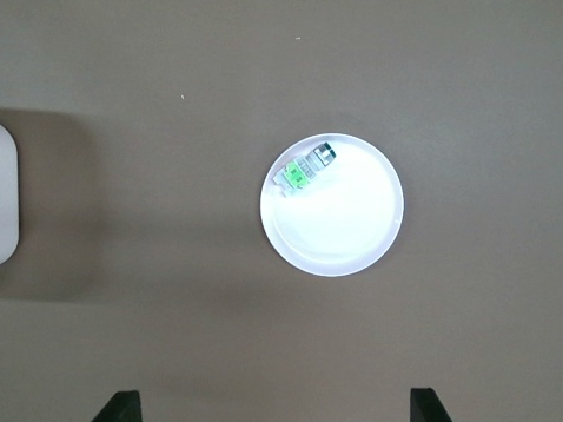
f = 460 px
Can you tell how far pixel x=127, y=261 is from the camera? 0.629 meters
Let me check the distance from pixel x=355, y=83 to pixel x=127, y=261. 0.385 meters
Let me check the distance from pixel x=108, y=303 to pixel x=382, y=391. 0.398 meters
